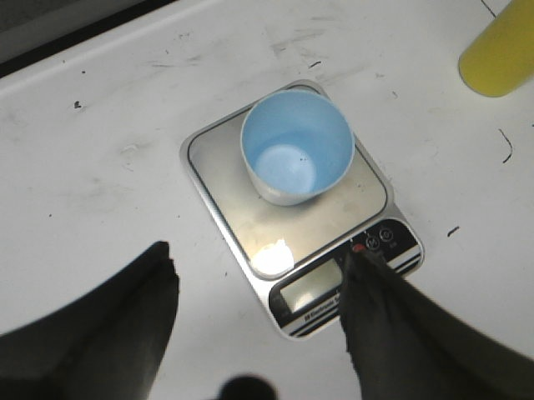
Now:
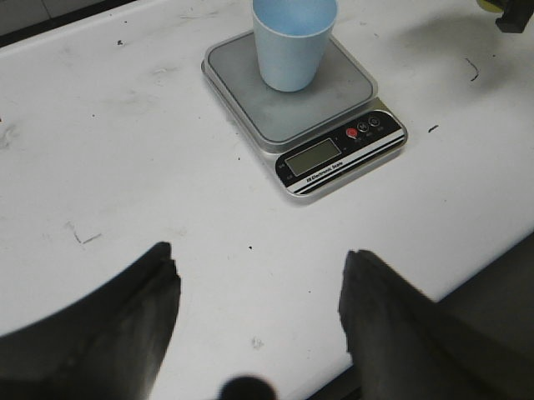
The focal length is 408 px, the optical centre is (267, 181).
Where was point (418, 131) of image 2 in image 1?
[436, 235]
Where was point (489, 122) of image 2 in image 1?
[517, 223]
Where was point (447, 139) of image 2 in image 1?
[468, 247]
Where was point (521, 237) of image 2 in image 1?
out of view
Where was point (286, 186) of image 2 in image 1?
[280, 326]
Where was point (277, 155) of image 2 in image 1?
[270, 283]
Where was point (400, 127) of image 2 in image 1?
[417, 242]
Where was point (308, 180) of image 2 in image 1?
[306, 318]
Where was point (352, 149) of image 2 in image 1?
hidden
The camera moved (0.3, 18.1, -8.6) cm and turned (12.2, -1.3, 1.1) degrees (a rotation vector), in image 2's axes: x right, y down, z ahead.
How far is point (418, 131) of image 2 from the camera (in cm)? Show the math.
Same point in image 1: (436, 235)
Lens distortion: small
Without the rotation = (436, 235) rotated by (-12.2, 1.3, -1.1) degrees = (458, 325)
Parallax in y = 325 - 131 = 194 px
Pixels from centre = 325 - 181 = 144 px
Depth = (focal length * move down - pixels from centre * move ahead) / parallax = (408 * 18.1 - 144 * (-8.6)) / 194 = (7384.8 - (-1238.4)) / 194 = 8623.2 / 194 = 44.4 cm
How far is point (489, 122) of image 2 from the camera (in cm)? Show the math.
Same point in image 1: (517, 223)
Lens distortion: small
Without the rotation = (517, 223) rotated by (-12.2, 1.3, -1.1) degrees = (543, 310)
Parallax in y = 310 - 122 = 188 px
Pixels from centre = 310 - 181 = 129 px
Depth = (focal length * move down - pixels from centre * move ahead) / parallax = (408 * 18.1 - 129 * (-8.6)) / 188 = (7384.8 - (-1109.4)) / 188 = 8494.2 / 188 = 45.2 cm
